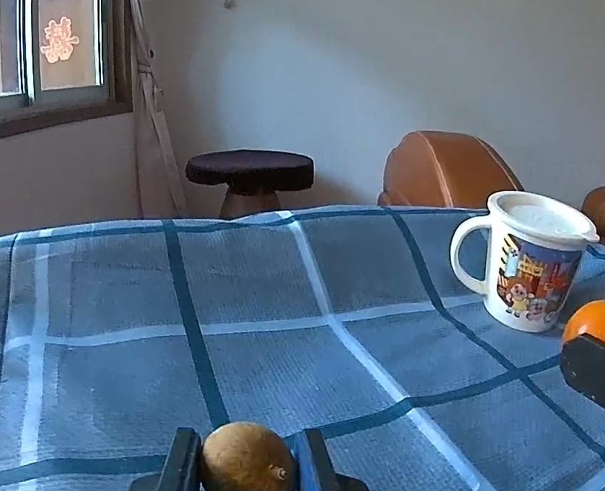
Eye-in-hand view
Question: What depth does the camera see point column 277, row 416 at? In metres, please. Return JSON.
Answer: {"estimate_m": 0.23}

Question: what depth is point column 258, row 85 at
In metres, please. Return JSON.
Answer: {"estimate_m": 2.39}

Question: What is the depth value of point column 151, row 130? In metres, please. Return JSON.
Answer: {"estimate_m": 2.24}

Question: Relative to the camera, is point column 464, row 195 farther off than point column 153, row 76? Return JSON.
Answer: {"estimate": false}

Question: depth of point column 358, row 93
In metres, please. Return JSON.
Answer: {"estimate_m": 2.33}

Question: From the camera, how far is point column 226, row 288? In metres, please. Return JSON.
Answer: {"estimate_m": 0.32}

